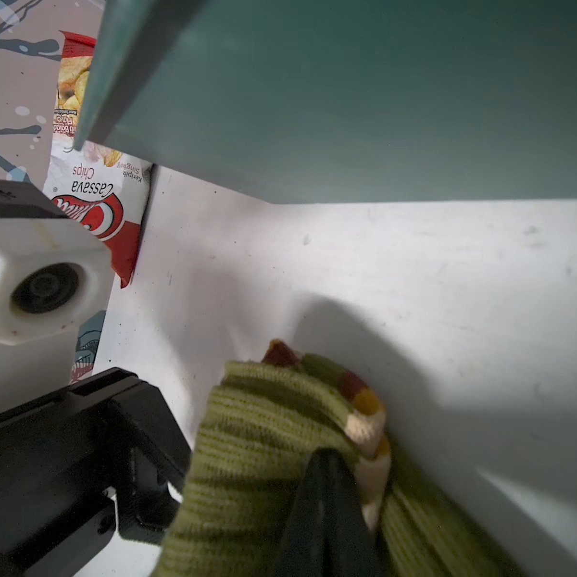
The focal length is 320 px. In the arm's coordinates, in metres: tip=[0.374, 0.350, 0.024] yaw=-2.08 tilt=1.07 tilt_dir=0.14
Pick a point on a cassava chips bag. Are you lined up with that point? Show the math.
Cassava chips bag: at (96, 185)
Where the gripper would land if lowered vertically: (323, 468)
Gap right in the image ≈ -0.357 m
Gap up in the image ≈ 0.244 m
Image right, in the arm's axes = (cos(yaw), sin(yaw)) = (cos(-2.08), sin(-2.08)) = (-0.487, -0.873)
Image up, in the arm's axes = (-sin(yaw), cos(yaw)) = (0.873, -0.487)
Move = gap right · image right + gap up · image up = -0.357 · (-0.487, -0.873) + 0.244 · (0.873, -0.487) = (0.387, 0.193) m
Target = tip + move = (0.374, 0.350) + (0.387, 0.193) = (0.761, 0.543) m
Distance to move = √(0.387² + 0.193²) = 0.432 m
Lined up (within 0.02 m)? 0.432 ≥ 0.02, so no
